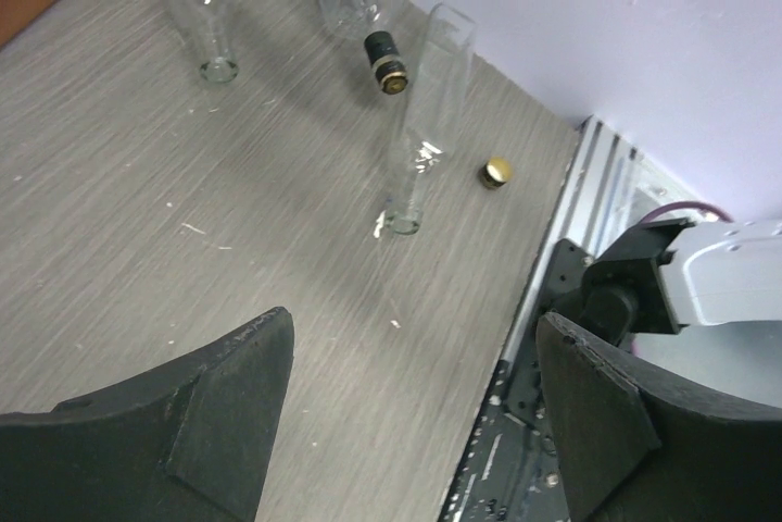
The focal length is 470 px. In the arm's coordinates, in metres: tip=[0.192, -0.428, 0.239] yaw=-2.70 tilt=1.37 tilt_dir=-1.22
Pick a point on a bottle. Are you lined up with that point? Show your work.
Bottle: pixel (423, 146)
Where the gripper would land, going straight down: (288, 420)
Gap right in the picture ≈ 0.076 m
Gap up in the picture ≈ 0.226 m
Picture right, in the arm's axes = (cos(yaw), sin(yaw)) = (cos(-2.70), sin(-2.70)) = (-0.904, -0.427)
Picture up, in the arm's axes = (-sin(yaw), cos(yaw)) = (0.427, -0.904)
Move = gap right * picture right + gap up * picture up = 0.076 * (-0.904, -0.427) + 0.226 * (0.427, -0.904) = (0.028, -0.237) m
Goal = tip + move = (0.192, -0.428) + (0.028, -0.237) = (0.220, -0.665) m
Length of the move = sqrt(0.028^2 + (-0.237)^2) = 0.239 m
Lined up (within 0.02 m)? 0.239 >= 0.02, so no
